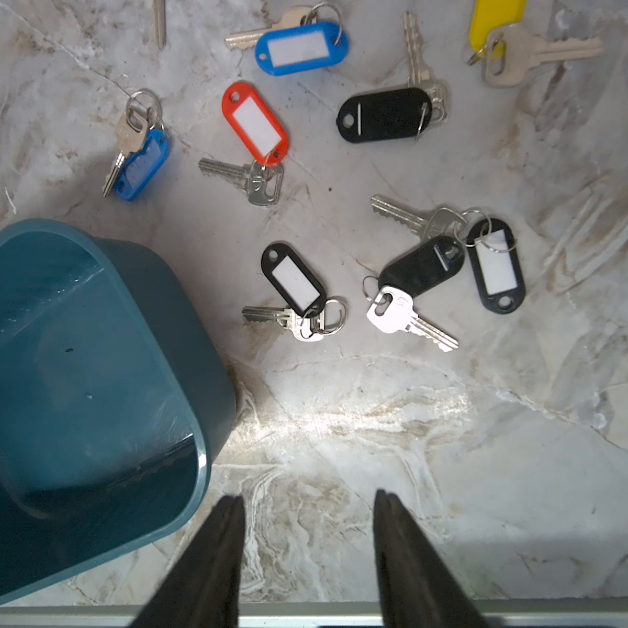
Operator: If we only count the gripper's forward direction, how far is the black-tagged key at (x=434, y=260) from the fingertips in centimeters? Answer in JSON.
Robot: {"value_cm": 12.1}
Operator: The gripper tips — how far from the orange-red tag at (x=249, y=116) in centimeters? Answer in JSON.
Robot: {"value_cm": 18.8}
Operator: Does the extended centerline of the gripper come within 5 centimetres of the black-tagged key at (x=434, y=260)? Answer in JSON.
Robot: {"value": false}
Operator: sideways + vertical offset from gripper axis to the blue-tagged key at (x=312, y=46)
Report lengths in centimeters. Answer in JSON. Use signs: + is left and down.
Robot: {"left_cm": 0.1, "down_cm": -12.1}
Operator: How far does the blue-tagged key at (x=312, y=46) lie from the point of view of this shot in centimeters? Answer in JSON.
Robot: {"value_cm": 18.0}
